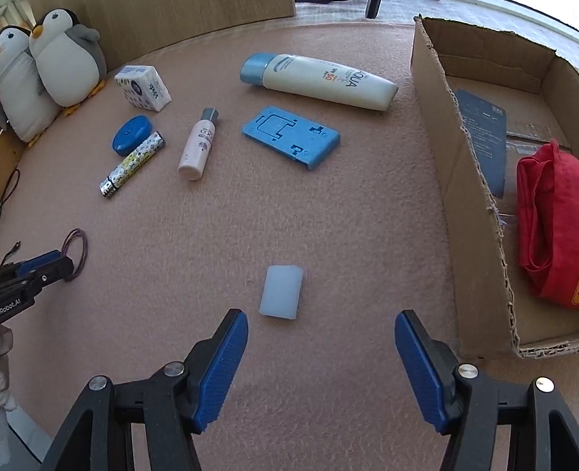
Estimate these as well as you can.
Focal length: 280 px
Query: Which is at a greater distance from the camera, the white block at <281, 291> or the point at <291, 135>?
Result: The point at <291, 135>.
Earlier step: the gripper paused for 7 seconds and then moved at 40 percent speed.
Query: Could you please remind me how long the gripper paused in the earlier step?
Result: 7 seconds
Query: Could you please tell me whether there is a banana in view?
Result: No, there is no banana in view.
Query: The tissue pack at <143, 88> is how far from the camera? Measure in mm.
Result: Roughly 240 mm.
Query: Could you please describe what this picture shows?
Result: A robot gripper with blue-padded fingers is over a brown surface holding a small light blue block and various small items, with an open cardboard box on the right and penguin plush toys at the upper left.
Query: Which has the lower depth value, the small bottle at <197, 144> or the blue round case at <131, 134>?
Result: The small bottle.
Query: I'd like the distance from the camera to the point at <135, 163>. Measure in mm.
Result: Roughly 233 mm.
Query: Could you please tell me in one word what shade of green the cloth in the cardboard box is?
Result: Red
